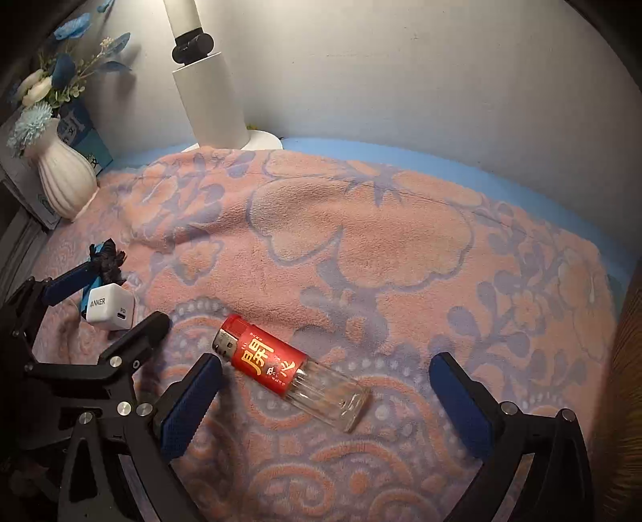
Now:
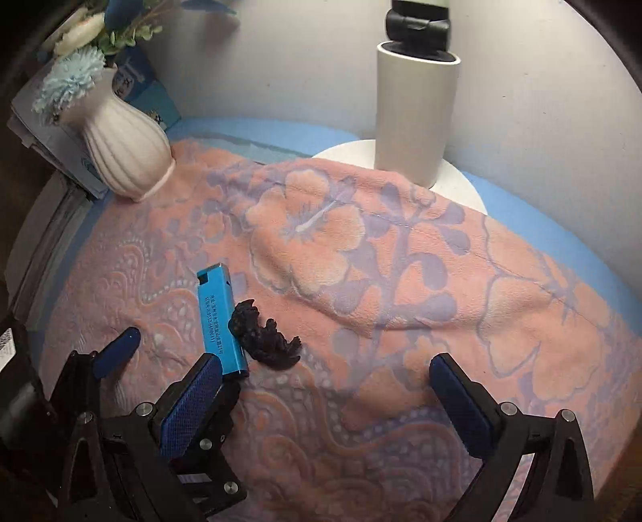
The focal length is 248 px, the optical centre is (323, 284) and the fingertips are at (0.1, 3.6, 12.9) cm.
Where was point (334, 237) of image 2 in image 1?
[159, 197]
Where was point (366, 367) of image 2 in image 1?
[161, 270]
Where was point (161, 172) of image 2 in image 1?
[88, 197]
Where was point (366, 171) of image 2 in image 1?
[187, 153]
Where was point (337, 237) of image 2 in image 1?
[161, 196]
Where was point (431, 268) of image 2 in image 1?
[213, 192]
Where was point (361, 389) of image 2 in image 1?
[151, 285]
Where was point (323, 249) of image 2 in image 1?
[152, 205]
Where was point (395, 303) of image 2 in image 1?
[179, 219]
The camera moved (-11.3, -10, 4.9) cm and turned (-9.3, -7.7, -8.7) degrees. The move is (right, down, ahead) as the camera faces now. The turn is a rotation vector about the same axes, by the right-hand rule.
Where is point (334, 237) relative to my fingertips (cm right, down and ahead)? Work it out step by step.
In image 1: (159, 197)
Lens distortion: too large to triangulate
Depth ≈ 13.6 cm
Right of the camera = (x − centre x) × depth / focal length = (334 − 323) × 13.6 / 248 = 0.6 cm
Down from the camera = (y − centre y) × depth / focal length = (237 − 284) × 13.6 / 248 = -2.6 cm
From the fingertips = (right, down, depth) − fingertips = (0.6, -2.6, 13.6) − (0.1, 3.6, 12.9) = (0.5, -6.2, 0.7) cm
Would closing now pinch that exact spot? no
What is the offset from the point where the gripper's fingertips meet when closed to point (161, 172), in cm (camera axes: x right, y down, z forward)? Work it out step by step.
In image 1: (88, 197)
Lens distortion: too large to triangulate
Depth ≈ 21.4 cm
Right of the camera ≈ -18.4 cm
Down from the camera ≈ -12.7 cm
From the fingertips = (right, down, depth) − fingertips = (-18.4, -12.7, 21.4) − (0.1, 3.6, 12.9) = (-18.5, -16.3, 8.5) cm
Would closing now pinch that exact spot? no
